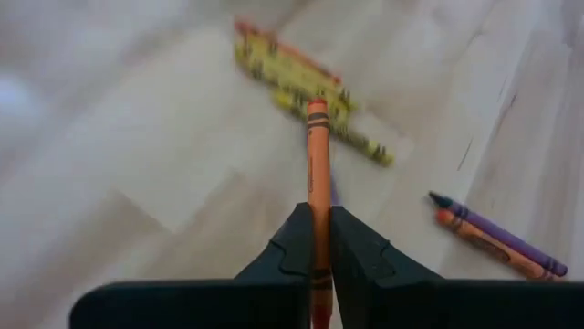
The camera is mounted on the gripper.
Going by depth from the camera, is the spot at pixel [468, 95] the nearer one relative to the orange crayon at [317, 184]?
no

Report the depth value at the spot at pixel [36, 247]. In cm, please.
14.1 cm

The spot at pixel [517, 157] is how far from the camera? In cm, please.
21.8 cm

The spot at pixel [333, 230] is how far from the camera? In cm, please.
8.7 cm

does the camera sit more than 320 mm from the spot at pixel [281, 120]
no

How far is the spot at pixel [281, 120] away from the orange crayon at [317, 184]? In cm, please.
9.9 cm

